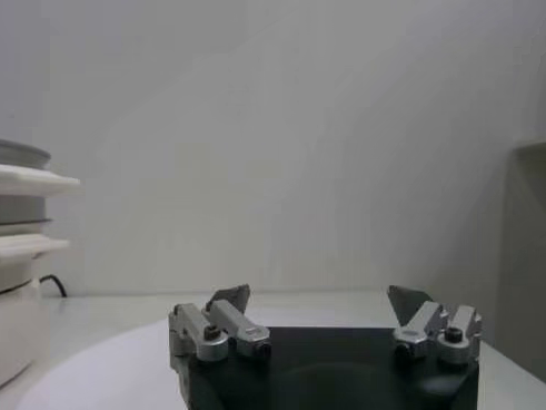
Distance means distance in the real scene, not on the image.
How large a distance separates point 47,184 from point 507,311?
0.81m

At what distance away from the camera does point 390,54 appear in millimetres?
693

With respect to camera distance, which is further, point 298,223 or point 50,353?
point 298,223

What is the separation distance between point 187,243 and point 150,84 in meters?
0.30

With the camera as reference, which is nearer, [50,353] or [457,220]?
[50,353]

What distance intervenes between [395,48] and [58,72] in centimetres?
62.8

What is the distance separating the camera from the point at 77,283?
689mm

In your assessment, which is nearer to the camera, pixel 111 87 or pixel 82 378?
pixel 82 378

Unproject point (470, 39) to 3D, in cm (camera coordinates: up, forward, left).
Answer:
(33.2, 69.6, -39.7)

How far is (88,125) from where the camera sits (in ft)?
2.25

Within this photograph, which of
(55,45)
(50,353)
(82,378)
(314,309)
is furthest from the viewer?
(55,45)

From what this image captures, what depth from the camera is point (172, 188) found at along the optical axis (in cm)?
69.0

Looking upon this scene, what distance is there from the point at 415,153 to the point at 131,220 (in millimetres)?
554

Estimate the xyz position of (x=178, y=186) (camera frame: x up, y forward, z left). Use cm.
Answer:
(3.4, 69.0, 17.3)

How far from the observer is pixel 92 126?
2.254 ft

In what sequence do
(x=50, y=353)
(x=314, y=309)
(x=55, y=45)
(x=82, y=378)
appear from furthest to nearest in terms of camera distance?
1. (x=55, y=45)
2. (x=314, y=309)
3. (x=50, y=353)
4. (x=82, y=378)

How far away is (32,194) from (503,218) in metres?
0.78

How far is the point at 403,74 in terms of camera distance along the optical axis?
69.4cm

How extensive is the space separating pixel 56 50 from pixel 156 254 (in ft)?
1.34

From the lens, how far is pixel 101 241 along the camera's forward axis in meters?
0.69

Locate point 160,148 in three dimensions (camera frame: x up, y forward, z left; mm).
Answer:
(103, 689, 205)

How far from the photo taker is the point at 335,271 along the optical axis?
69.6 cm

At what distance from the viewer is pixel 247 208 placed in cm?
69.2
